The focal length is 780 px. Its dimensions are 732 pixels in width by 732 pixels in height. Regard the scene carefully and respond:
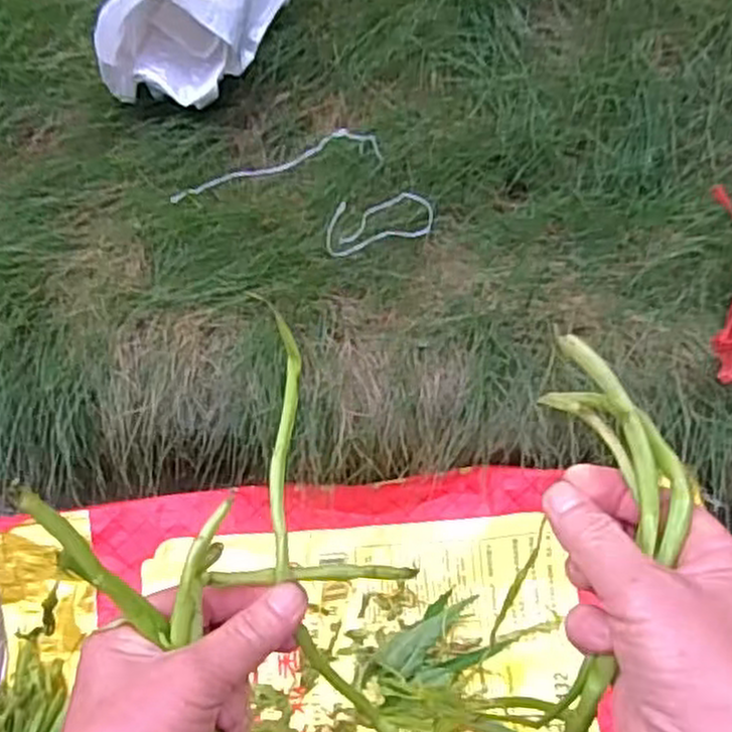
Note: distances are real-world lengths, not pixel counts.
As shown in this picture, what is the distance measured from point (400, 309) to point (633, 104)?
0.373m

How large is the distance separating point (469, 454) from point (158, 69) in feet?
1.752

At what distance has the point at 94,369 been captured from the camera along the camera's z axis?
0.688 metres

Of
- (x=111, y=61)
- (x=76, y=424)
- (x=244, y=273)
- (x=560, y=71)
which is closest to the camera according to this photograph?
(x=76, y=424)

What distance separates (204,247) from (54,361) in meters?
0.208

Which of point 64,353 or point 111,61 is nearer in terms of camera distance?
point 64,353

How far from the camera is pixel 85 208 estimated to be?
86.8 cm

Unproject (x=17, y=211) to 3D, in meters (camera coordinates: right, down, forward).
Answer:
(-0.372, -0.156, 0.849)

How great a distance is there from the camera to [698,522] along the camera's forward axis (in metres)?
0.329

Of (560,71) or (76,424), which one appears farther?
(560,71)

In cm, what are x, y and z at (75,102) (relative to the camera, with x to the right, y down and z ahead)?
(-33.0, -28.4, 92.6)

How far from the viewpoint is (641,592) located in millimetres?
284

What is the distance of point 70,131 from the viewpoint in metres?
0.918

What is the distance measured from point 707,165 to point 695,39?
0.548ft

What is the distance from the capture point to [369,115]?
0.944 m

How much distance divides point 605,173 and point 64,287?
57.6cm

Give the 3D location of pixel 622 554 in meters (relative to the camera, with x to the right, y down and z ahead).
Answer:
(0.098, 0.074, 0.298)

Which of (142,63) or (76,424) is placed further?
(142,63)

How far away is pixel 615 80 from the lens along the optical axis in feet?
3.131

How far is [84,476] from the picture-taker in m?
0.698

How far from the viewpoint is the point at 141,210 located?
87.6 centimetres

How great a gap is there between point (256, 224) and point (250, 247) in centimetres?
4.2

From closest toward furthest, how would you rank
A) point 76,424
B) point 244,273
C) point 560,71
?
point 76,424
point 244,273
point 560,71
